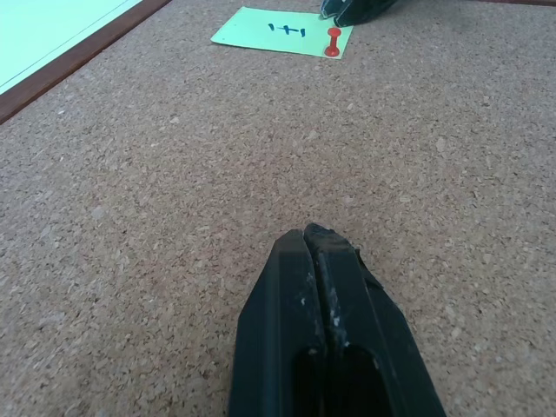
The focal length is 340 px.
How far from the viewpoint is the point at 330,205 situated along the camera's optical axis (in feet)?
0.378

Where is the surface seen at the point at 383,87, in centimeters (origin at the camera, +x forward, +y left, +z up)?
(15.6, -4.9, 5.7)

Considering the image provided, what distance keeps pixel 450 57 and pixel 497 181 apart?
85mm

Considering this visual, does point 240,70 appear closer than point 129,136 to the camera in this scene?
No

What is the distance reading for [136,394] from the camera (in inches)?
3.26

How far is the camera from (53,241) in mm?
113

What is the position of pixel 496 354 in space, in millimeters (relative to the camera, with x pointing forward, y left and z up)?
(84, -55, -36)

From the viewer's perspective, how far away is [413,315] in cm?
9.1

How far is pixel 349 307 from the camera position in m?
0.063

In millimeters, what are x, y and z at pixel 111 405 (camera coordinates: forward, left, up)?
(82, 40, -47)

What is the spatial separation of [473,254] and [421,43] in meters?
0.131

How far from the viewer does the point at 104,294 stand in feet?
0.328

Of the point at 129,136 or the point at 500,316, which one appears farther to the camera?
the point at 129,136

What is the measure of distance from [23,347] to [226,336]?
56 millimetres

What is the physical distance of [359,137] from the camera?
13.5 centimetres

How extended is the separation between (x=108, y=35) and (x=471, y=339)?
9.45 inches

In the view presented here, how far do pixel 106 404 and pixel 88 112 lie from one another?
0.130 meters

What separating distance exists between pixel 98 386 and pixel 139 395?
0.037ft

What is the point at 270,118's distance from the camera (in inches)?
5.76

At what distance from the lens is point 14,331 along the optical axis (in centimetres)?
9.4

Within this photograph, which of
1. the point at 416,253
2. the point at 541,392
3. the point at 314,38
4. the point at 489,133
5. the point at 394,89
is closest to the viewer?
the point at 541,392

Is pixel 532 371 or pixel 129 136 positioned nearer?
pixel 532 371

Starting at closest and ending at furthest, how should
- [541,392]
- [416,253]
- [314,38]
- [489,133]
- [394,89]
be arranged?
[541,392] → [416,253] → [489,133] → [394,89] → [314,38]
